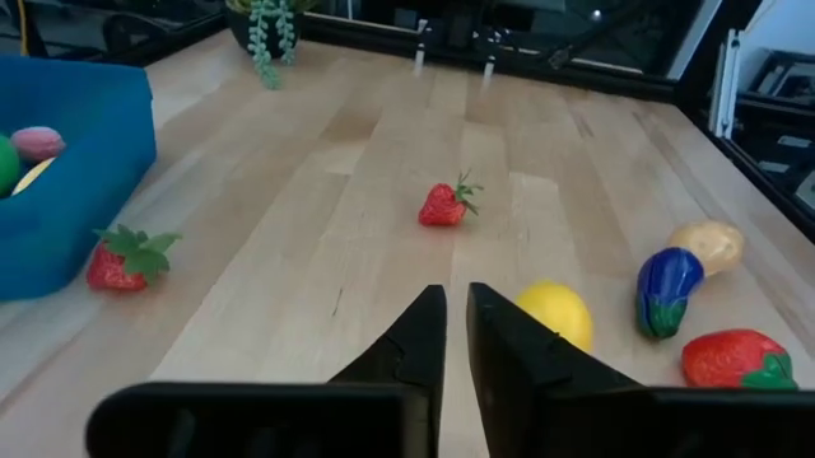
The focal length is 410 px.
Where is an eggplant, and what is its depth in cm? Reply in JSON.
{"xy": [671, 272], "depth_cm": 26.4}
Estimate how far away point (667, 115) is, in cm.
59.2
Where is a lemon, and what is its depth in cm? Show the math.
Location: (548, 300)
Edges: (528, 288), (592, 330)
Apparent size = √((592 - 528)² + (330 - 288)²) = 77 px
True size ≈ 3.9 cm
Depth = focal length · true size / apparent size = 410 · 3.9 / 77 = 20.8 cm
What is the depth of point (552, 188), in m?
0.384
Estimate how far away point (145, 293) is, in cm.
22.8
